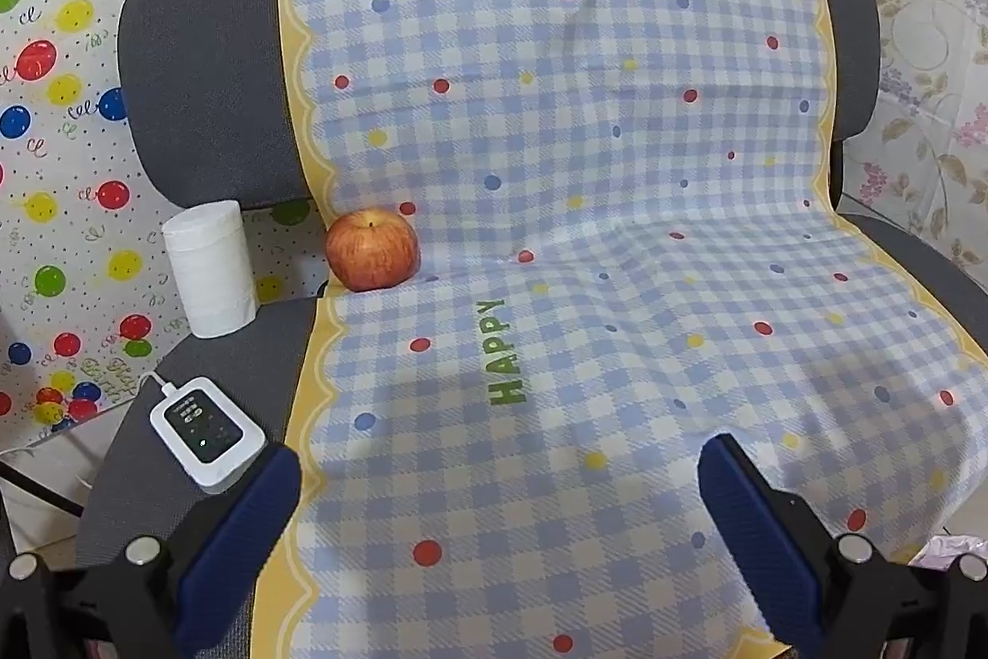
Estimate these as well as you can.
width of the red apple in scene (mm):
82
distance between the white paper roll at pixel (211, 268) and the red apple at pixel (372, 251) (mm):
141
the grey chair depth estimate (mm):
341
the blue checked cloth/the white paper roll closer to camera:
white paper roll
